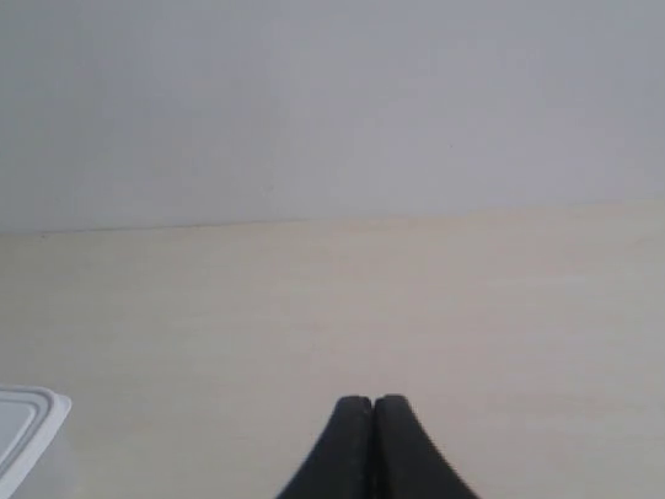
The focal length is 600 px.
- Please estimate how far the white container seen at (14, 447) lies ahead of the gripper tips along its pointing axis.
- 0.174 m
- Test item: indicate whether the white container seen at (14, 447) is located left or right of the gripper.
- Left
- Vertical offset of the white container seen at (14, 447) w.r.t. gripper axis, tool frame.
- Down: 0.128 m
